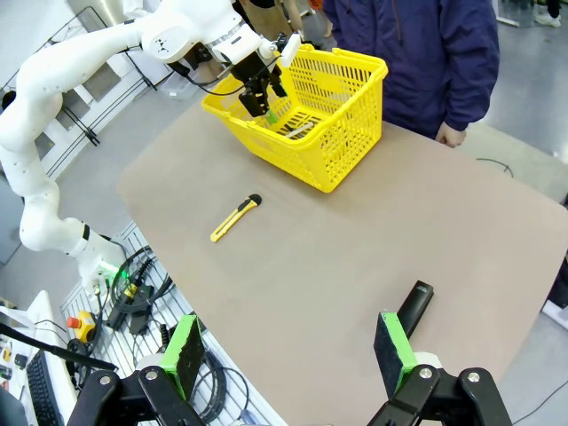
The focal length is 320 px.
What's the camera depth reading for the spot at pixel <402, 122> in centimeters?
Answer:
82.2
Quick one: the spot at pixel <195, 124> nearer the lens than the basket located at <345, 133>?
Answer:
no
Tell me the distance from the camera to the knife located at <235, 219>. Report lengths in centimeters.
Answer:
70.7
